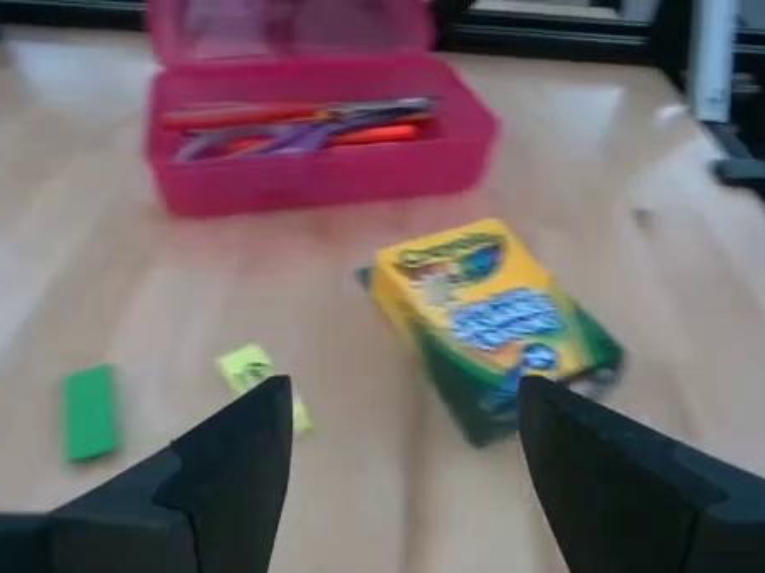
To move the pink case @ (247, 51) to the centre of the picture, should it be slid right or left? right
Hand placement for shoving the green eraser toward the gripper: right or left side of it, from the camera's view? left
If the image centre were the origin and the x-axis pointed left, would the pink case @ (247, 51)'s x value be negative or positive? positive
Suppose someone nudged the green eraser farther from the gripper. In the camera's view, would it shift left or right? left
